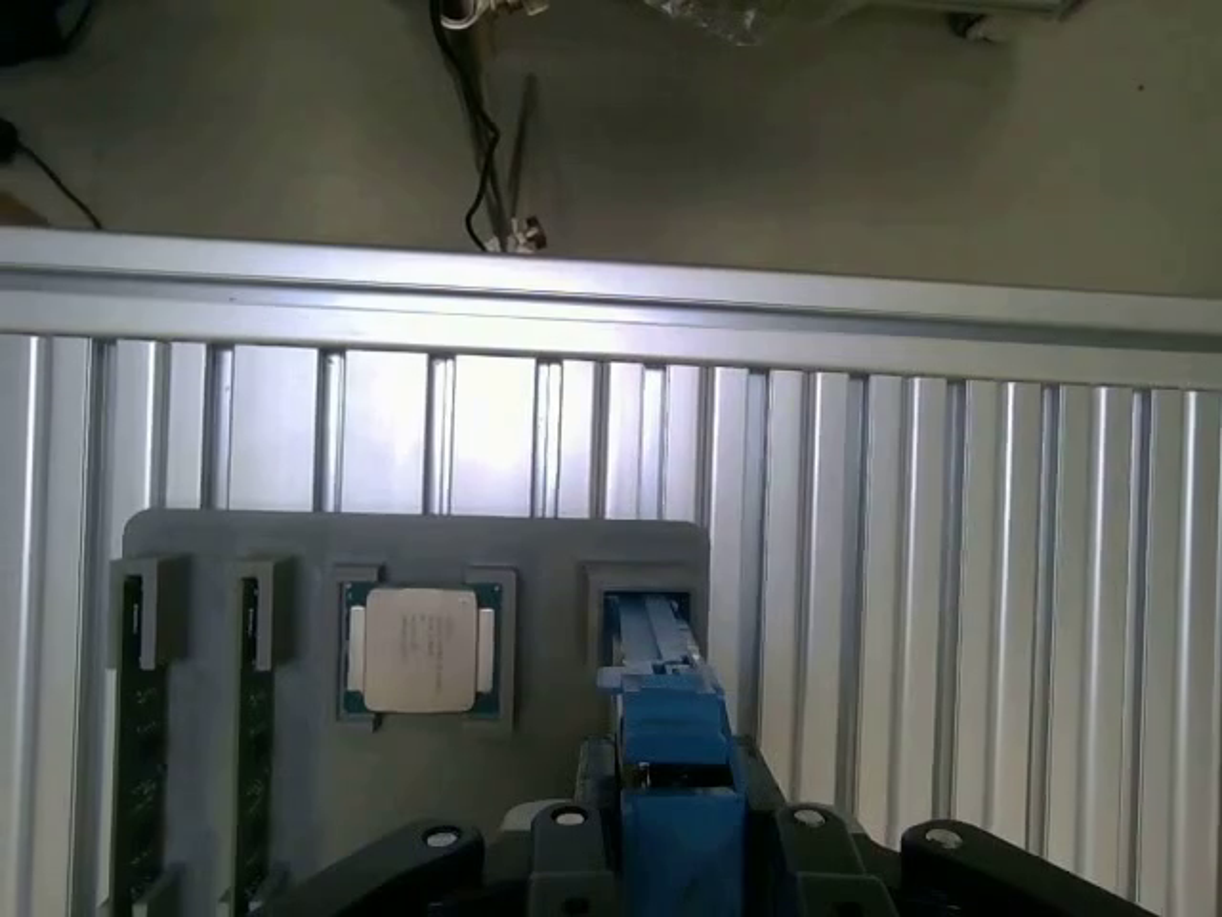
[request] From where this photo was taken, how far away is the CPU chip @ (x=421, y=650)? Answer in millimetres.
[reply] approx. 251 mm
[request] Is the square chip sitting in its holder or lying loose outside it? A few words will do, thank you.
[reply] Sitting in its holder.
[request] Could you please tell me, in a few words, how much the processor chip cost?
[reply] Can't tell from the photo.
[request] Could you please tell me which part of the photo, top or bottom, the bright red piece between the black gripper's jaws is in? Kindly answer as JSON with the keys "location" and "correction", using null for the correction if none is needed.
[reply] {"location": "bottom", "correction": "The piece between the gripper's jaws is blue, not red."}
[request] the CPU chip @ (x=421, y=650) how wide
Answer in millimetres.
[reply] approx. 37 mm
